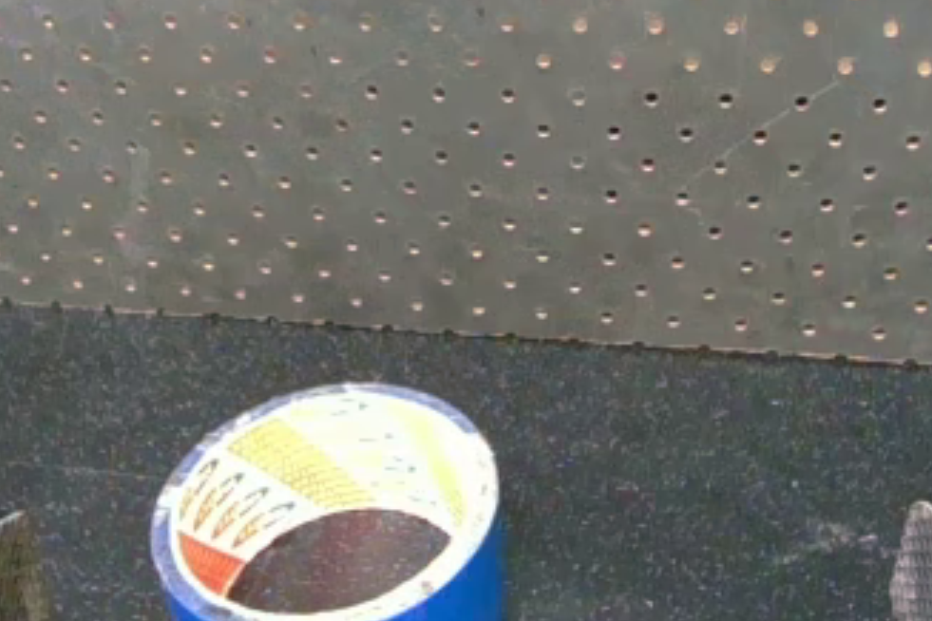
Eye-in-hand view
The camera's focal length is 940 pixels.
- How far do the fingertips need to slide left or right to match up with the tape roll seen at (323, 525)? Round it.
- Just about 5 cm to the left.
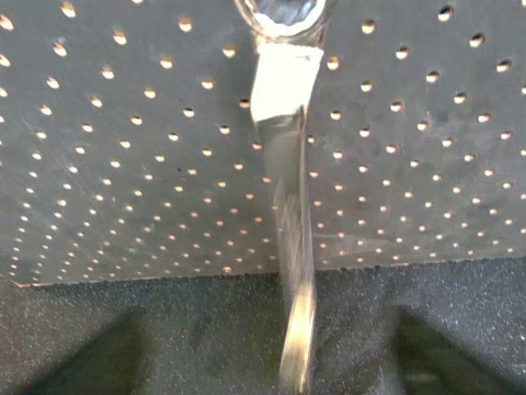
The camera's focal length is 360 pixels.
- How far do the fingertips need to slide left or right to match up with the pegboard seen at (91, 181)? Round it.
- Just about 10 cm to the left.
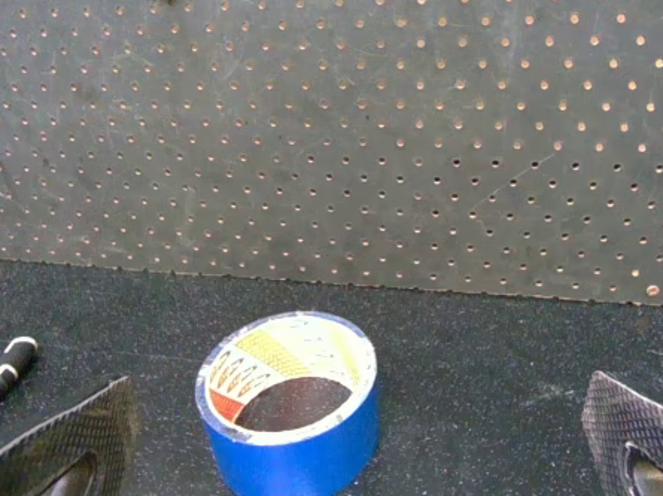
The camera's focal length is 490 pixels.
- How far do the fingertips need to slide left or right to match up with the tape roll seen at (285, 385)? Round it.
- Just about 5 cm to the left.
